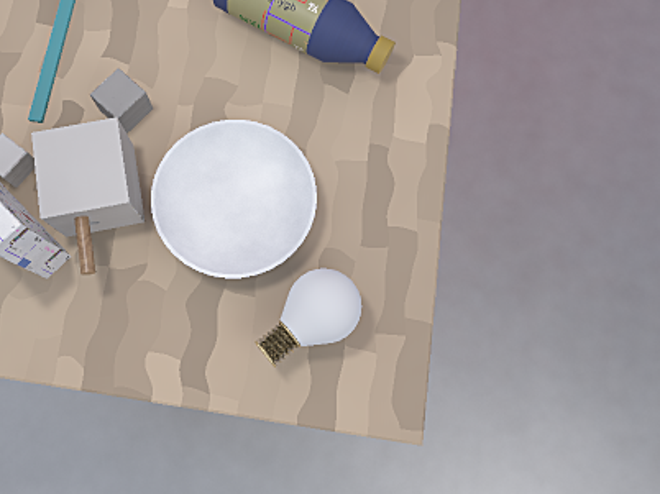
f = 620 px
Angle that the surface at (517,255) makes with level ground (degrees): 0
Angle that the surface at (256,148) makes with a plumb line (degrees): 52
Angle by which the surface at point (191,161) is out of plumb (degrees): 51
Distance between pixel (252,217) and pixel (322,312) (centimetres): 11.5
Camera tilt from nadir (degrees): 14
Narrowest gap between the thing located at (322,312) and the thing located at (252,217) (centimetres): 1.8
